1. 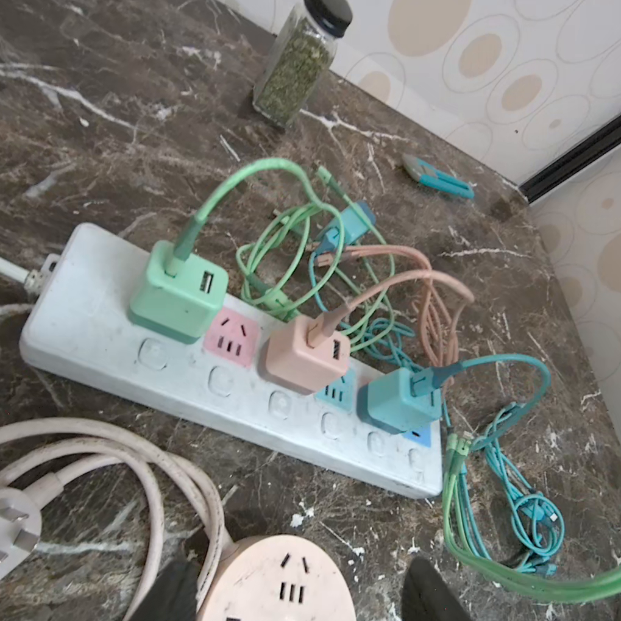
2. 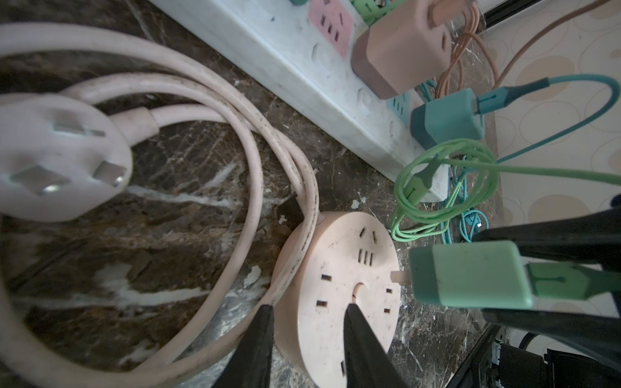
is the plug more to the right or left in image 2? right
